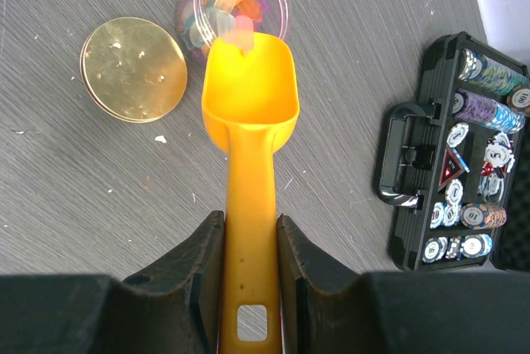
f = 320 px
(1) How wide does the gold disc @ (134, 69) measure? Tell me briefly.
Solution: The span of the gold disc @ (134, 69) from edge to edge is 8.3 centimetres.
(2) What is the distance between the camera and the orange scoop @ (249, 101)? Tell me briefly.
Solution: The z-distance from the camera to the orange scoop @ (249, 101) is 21.1 centimetres.
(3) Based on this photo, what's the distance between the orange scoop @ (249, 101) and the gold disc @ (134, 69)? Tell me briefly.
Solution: The Euclidean distance from the orange scoop @ (249, 101) to the gold disc @ (134, 69) measures 11.3 centimetres.
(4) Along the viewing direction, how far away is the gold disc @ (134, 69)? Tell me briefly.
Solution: Along the camera's viewing axis, the gold disc @ (134, 69) is 25.8 centimetres out.
